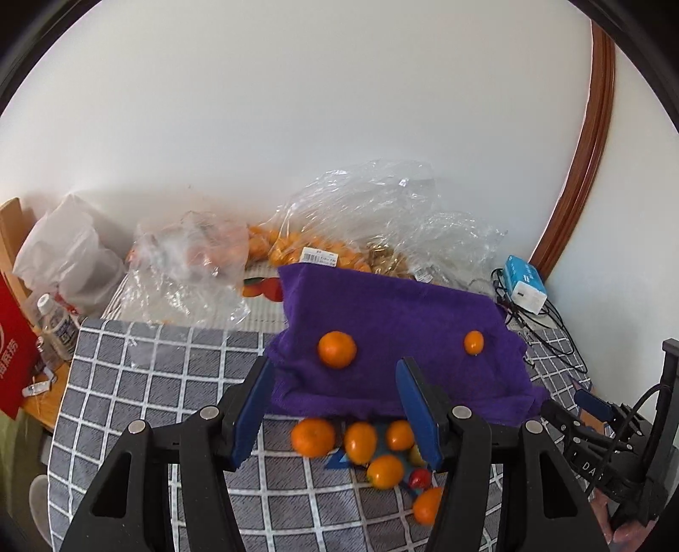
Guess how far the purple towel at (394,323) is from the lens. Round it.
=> 36 centimeters
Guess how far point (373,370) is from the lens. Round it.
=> 30 centimeters
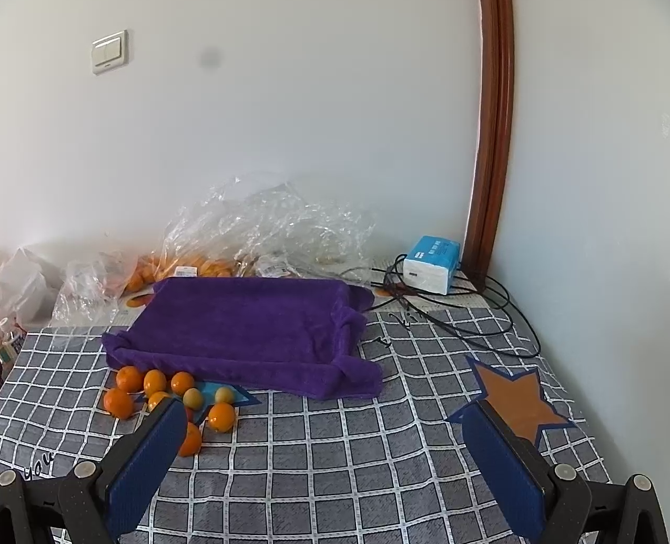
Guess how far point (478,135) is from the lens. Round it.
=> 63 centimeters
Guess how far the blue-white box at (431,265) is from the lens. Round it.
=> 58 centimeters
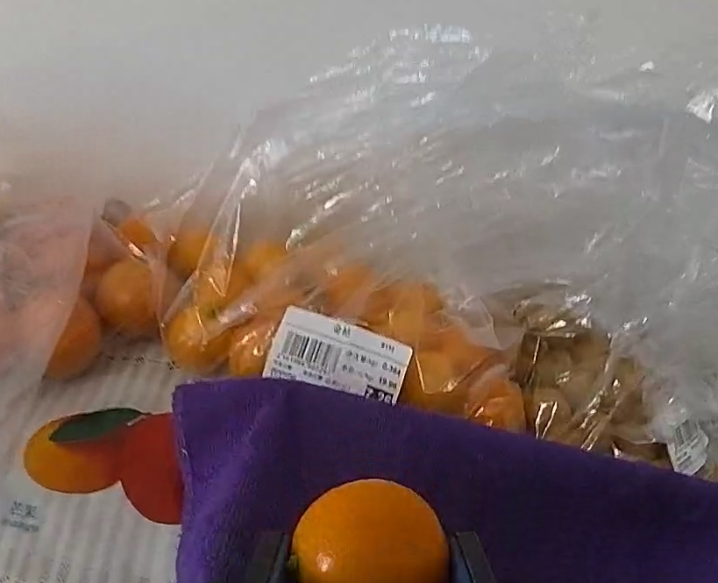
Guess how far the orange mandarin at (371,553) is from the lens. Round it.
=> 10 centimeters
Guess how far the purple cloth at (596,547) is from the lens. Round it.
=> 19 centimeters
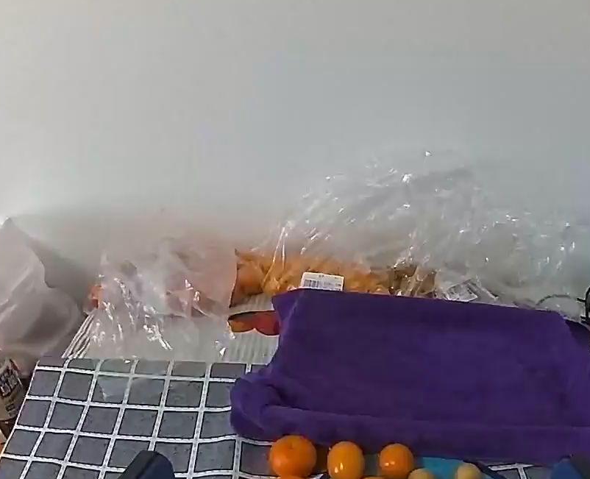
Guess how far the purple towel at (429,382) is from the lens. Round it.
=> 44 centimeters
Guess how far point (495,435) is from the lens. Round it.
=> 33 centimeters
